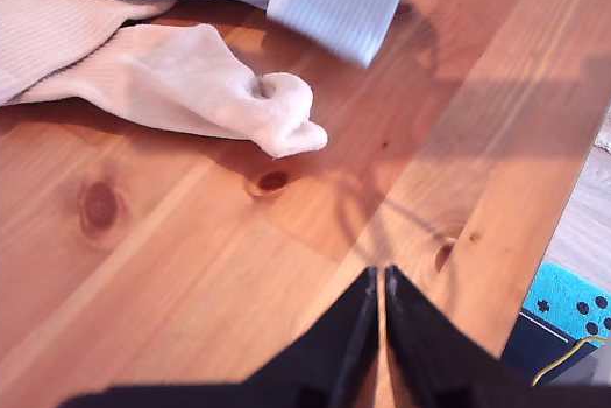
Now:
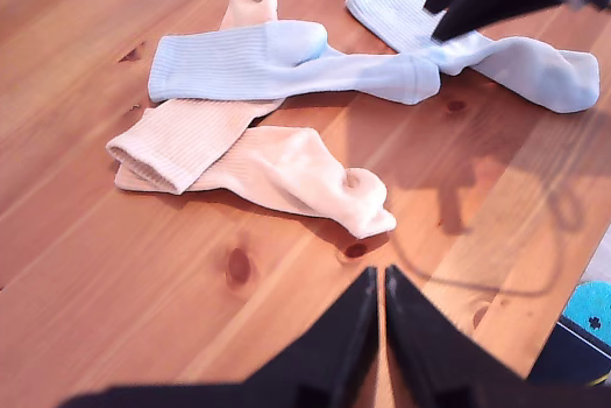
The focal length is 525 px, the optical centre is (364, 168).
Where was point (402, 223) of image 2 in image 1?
[336, 142]
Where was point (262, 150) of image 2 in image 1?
[137, 53]
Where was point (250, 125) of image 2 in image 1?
[121, 27]
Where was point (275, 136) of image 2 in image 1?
[156, 37]
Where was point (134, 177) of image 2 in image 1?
out of view
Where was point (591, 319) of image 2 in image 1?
[540, 303]
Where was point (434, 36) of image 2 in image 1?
out of view
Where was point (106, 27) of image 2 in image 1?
out of view
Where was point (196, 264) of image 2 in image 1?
[34, 204]
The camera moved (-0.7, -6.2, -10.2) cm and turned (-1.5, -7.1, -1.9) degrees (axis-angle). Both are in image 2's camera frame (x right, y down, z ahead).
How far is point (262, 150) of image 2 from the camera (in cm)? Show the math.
Match in image 1: (137, 53)
Lens distortion: small
Corrected for the turn = (137, 53) rotated by (1.5, 7.1, 1.9) degrees = (213, 38)
Shift in y = 38 − 150 = -112 px
Pixels from centre = 38 − 168 = -130 px
Depth = (focal length × move down − pixels from centre × move ahead) ÷ shift = (525 × (-6.2) − (-130) × (-10.2)) ÷ (-112) = (-3255 − 1326) ÷ (-112) = -4581 ÷ (-112) = 40.9 cm
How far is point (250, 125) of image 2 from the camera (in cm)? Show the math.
Match in image 1: (121, 27)
Lens distortion: small
Corrected for the turn = (121, 27) rotated by (1.5, 7.1, 1.9) degrees = (199, 13)
Shift in y = 13 − 125 = -112 px
Pixels from centre = 13 − 168 = -155 px
Depth = (focal length × move down − pixels from centre × move ahead) ÷ shift = (525 × (-6.2) − (-155) × (-10.2)) ÷ (-112) = (-3255 − 1581) ÷ (-112) = -4836 ÷ (-112) = 43.2 cm
